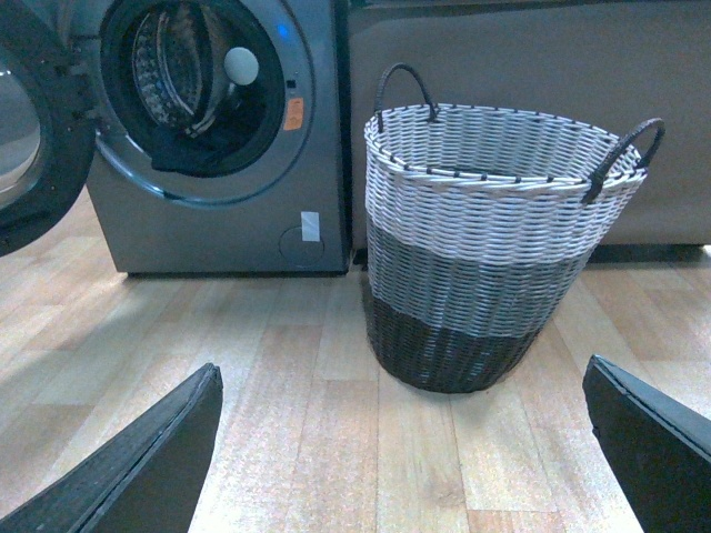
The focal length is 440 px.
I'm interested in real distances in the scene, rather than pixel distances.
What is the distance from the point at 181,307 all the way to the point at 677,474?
1.100 metres

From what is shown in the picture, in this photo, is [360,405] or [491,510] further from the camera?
[360,405]

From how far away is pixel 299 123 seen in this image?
915 millimetres

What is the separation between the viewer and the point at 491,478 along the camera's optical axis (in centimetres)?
66.1

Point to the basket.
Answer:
[489, 222]

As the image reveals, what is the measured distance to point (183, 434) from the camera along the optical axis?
0.082 meters

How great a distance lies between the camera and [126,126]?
93.8cm

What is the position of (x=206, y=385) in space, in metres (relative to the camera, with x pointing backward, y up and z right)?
(-0.092, -0.024, -0.031)

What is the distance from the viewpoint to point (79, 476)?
0.067 meters

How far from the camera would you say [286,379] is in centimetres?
85.2

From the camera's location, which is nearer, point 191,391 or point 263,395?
point 191,391

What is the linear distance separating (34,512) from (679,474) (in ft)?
0.333

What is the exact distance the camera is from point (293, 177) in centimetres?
96.6

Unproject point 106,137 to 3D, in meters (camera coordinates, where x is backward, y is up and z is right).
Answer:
(-0.952, 0.293, -0.542)

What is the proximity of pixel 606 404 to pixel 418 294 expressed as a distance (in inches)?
24.92

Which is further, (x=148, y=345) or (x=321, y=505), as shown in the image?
(x=148, y=345)

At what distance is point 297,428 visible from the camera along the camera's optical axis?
750 mm

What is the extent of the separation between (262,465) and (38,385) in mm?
525
